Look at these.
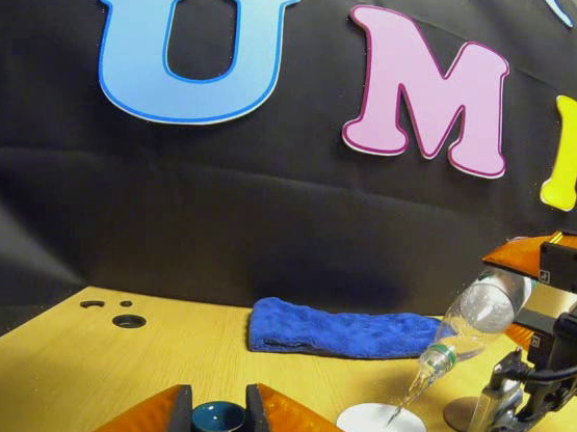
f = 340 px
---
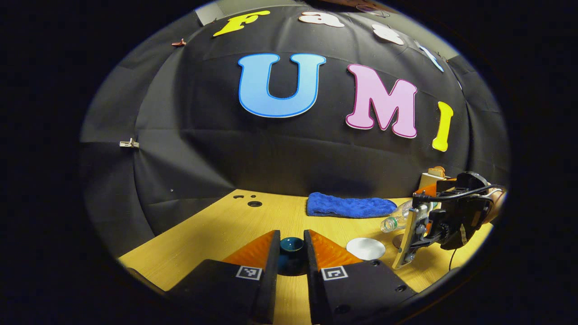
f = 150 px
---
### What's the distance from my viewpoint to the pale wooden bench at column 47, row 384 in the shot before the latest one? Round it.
9 in

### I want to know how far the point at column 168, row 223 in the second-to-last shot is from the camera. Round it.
21 in

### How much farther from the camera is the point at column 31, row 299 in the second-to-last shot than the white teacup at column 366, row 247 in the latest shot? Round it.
10 in

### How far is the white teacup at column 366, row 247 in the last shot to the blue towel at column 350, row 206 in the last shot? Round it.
10 in

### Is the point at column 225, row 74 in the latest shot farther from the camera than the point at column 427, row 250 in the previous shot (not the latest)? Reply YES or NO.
NO

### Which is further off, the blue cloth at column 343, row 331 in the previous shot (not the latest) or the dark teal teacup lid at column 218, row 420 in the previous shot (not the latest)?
the blue cloth

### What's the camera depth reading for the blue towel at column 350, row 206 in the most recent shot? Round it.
19 in

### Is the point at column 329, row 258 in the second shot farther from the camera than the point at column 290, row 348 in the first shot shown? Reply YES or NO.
NO

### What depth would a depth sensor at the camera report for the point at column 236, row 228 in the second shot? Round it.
13 in

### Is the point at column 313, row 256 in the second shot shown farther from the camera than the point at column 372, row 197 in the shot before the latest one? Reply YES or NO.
NO

